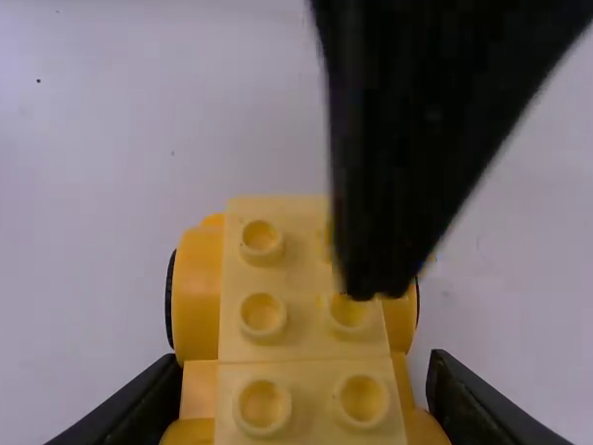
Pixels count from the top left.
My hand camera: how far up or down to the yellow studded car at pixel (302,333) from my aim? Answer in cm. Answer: 2.8 cm up
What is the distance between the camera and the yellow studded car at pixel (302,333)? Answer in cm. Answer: about 6.7 cm
